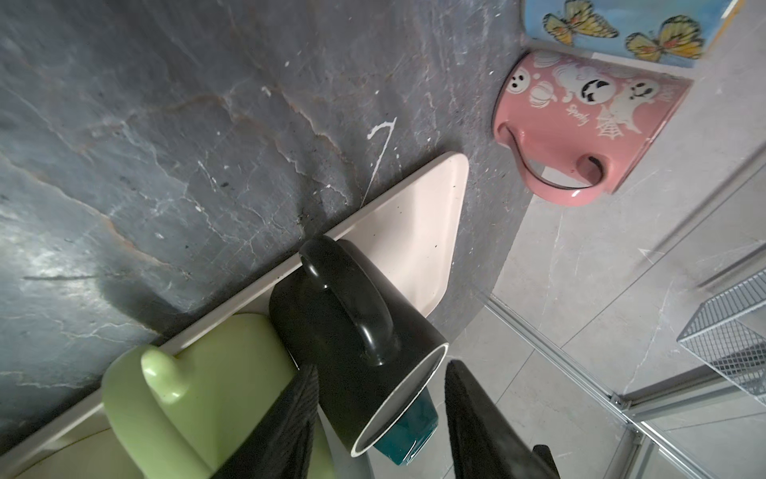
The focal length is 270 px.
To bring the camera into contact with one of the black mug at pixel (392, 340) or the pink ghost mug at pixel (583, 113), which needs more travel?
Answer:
the pink ghost mug
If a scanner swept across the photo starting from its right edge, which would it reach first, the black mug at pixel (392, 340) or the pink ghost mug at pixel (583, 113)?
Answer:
the pink ghost mug
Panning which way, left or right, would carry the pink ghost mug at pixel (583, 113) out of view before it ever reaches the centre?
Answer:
left
